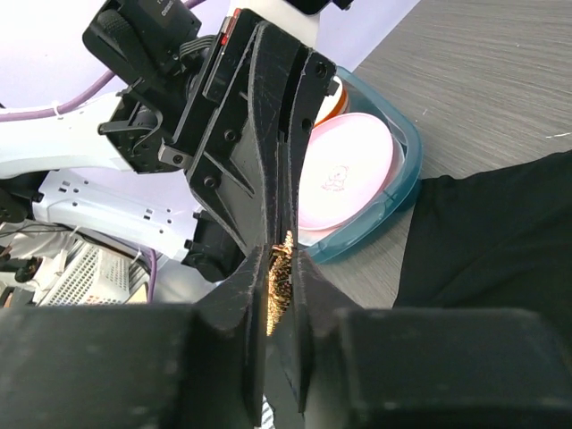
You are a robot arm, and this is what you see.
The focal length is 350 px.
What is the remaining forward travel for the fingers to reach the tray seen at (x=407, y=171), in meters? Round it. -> around 0.21 meters
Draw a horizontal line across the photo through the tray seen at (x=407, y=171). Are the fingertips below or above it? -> below
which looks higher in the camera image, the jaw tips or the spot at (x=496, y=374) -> the jaw tips
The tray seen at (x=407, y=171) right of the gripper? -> yes
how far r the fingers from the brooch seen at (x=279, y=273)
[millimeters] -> around 7 millimeters
